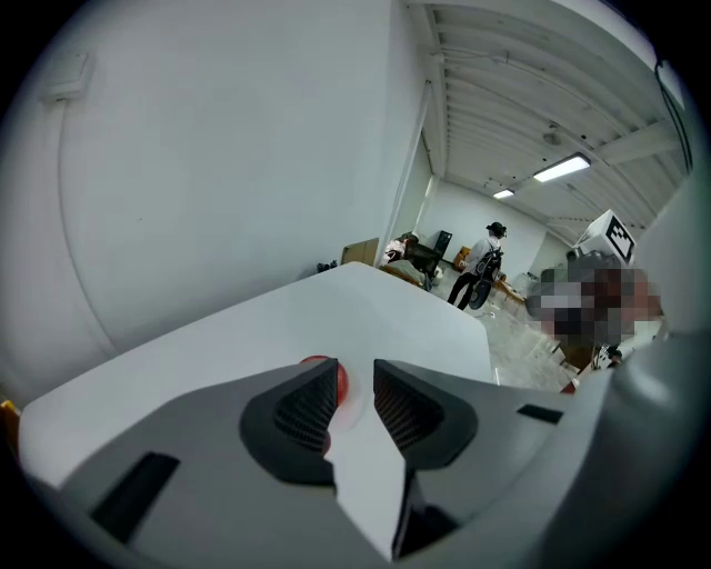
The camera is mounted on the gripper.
Question: the depth at point (321, 223)? Give it in cm. Format: JSON
Answer: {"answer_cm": 71.1}

Question: Which is farther out, point (400, 189) or point (358, 221)? Format: JSON
Answer: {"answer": "point (400, 189)"}

Question: Going by depth from the camera, is point (468, 177) the nearer one relative to point (280, 262)? Format: JSON
Answer: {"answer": false}

Question: Of the two, point (504, 322) and point (314, 261), which is closest to the camera? Format: JSON
Answer: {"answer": "point (314, 261)"}

Question: How far apart are point (400, 189) and point (321, 223) in real space, point to point? Give it in cm. Format: JSON
Answer: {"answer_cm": 113.7}

